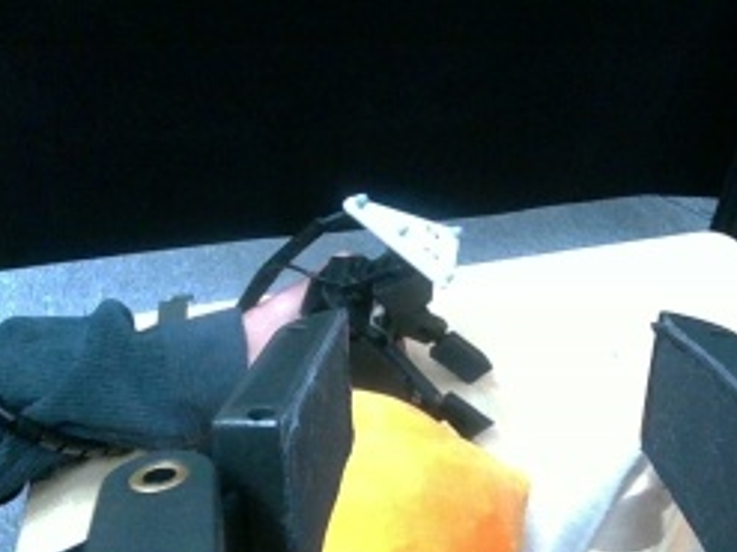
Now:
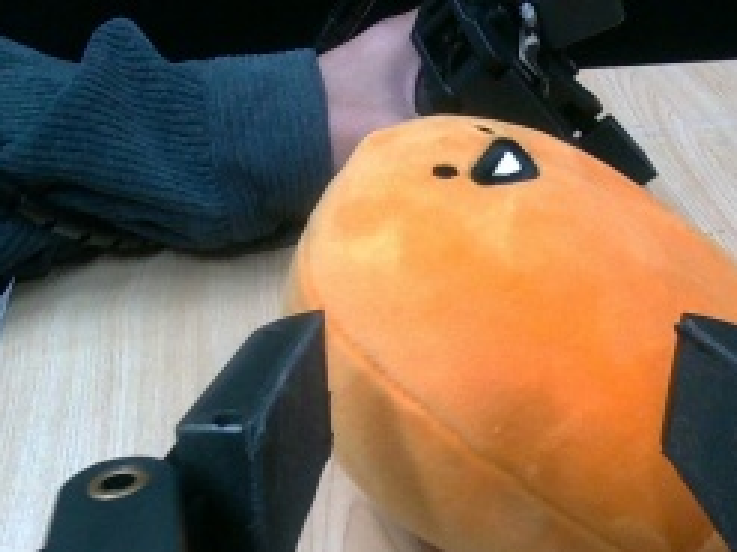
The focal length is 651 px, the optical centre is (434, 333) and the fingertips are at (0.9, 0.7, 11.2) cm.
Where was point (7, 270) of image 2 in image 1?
[29, 479]
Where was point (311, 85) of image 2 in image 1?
[238, 341]
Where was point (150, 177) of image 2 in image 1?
[130, 416]
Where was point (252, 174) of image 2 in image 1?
[198, 406]
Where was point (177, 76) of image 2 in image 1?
[147, 345]
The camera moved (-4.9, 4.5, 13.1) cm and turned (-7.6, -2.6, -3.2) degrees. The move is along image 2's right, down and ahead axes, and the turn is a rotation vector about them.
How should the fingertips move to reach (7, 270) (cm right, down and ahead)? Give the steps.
Match in image 1: (29, 479)
Lens distortion: small
Corrected for the turn = (29, 479) rotated by (7.6, 2.6, 3.2) degrees = (71, 367)
Shift in y = 367 - 270 = 97 px
Pixels from centre = 367 - 333 = 34 px
Depth = (focal length × move down - pixels from centre × move ahead) / shift = (651 × 4.5 - 34 × 13.1) / 97 = (2929.5 - 445.4) / 97 = 2484.1 / 97 = 25.6 cm
Right of the camera ≈ -17.0 cm
Down from the camera ≈ -2.5 cm
Offset = (right, down, depth) - fingertips = (-17.0, -2.5, 25.6) - (0.9, 0.7, 11.2) = (-17.9, -3.2, 14.4) cm
If I closed now, would that point be between the fingertips? no
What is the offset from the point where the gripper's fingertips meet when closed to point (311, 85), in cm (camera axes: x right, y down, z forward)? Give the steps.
Match in image 1: (238, 341)
Lens distortion: small
Corrected for the turn = (238, 341) rotated by (7.6, 2.6, 3.2) degrees = (271, 245)
Shift in y = 245 - 85 = 160 px
Pixels from centre = 245 - 333 = -88 px
Depth = (focal length × move down - pixels from centre × move ahead) / shift = (651 × 4.5 - (-88) × 13.1) / 160 = (2929.5 - (-1152.8)) / 160 = 4082.3 / 160 = 25.5 cm
Right of the camera = (x - centre x) × depth / focal length = (311 - 434) × 25.5 / 651 = -4.8 cm
Down from the camera = (y - centre y) × depth / focal length = (85 - 333) × 25.5 / 651 = -9.7 cm
Offset = (right, down, depth) - fingertips = (-4.8, -9.7, 25.5) - (0.9, 0.7, 11.2) = (-5.7, -10.4, 14.3) cm
If I closed now, would that point be between the fingertips? no
